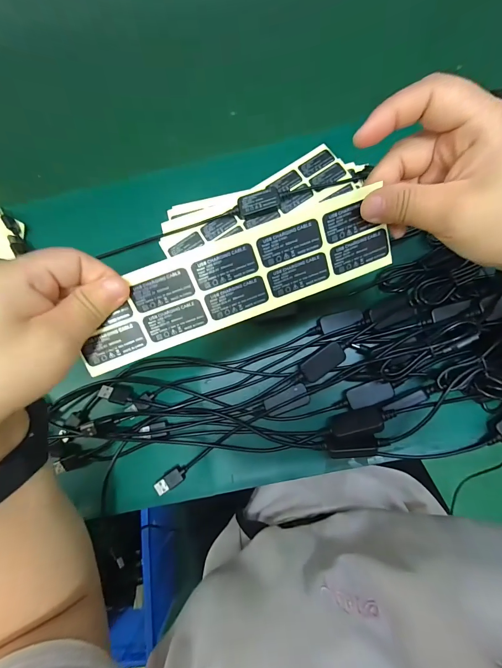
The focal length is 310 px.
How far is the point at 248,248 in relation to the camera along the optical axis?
0.596 ft

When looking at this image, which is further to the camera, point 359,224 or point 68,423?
point 68,423

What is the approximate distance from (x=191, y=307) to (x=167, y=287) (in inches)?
0.70

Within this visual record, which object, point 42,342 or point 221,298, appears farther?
point 221,298

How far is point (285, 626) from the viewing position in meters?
0.164

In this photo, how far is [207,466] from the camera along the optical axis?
302 millimetres

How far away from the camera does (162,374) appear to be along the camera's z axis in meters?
0.309

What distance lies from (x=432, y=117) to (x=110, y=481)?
0.366 meters

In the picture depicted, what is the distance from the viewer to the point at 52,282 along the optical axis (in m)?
0.159

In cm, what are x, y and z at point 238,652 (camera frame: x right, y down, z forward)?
(-0.7, 16.3, 15.8)

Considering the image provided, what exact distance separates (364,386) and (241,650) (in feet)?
0.668

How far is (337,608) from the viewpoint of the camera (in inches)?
7.04

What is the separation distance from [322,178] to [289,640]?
0.362m

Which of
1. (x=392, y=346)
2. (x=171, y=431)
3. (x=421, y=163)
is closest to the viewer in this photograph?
(x=421, y=163)

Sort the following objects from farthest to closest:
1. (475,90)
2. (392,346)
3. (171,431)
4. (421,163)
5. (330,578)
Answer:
(171,431) → (392,346) → (330,578) → (421,163) → (475,90)

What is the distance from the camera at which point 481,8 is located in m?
0.492

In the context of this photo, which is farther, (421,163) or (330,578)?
(330,578)

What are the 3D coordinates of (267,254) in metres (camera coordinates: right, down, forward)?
(0.010, -0.047, 0.184)

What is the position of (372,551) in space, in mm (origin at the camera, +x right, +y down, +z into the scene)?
(88, 158, 224)

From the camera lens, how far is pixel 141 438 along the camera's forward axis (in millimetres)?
300

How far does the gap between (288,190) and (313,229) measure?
16.2cm

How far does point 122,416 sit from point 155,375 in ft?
0.158

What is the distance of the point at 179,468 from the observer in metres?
0.295
